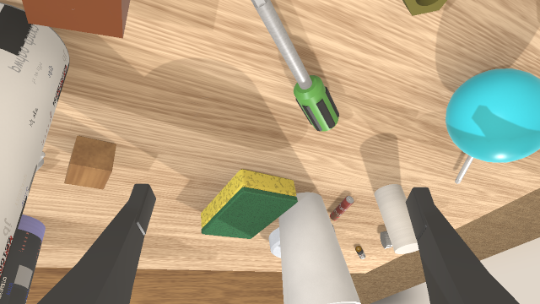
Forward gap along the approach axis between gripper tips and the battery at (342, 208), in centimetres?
Roughly 14.6cm ahead of the tips.

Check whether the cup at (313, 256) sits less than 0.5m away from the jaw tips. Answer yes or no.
yes

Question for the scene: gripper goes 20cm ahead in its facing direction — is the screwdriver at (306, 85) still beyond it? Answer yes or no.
no

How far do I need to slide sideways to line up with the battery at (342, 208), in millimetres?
Close to 76mm to the right.

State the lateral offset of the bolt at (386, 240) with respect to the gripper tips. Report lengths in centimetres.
15.8cm to the right, approximately.

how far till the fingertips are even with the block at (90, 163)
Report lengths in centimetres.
8.0cm forward.

